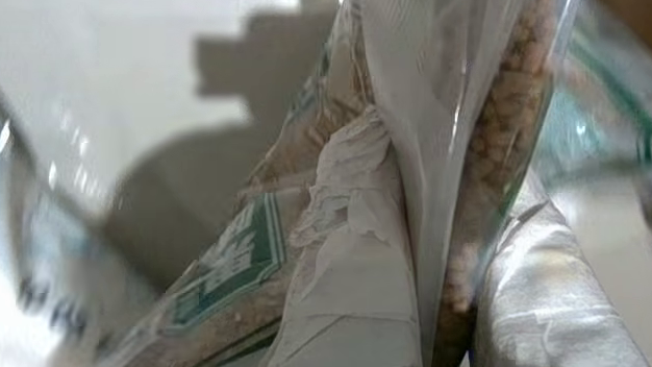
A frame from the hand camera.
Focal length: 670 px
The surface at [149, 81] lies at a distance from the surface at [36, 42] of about 6 cm.
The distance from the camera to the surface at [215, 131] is 35 cm.
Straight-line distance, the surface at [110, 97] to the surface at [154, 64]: 3 cm.
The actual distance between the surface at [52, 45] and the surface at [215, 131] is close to 9 cm.
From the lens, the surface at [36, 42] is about 34 cm away.
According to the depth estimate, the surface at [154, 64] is 35 cm from the camera.
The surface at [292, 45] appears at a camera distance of 35 cm.
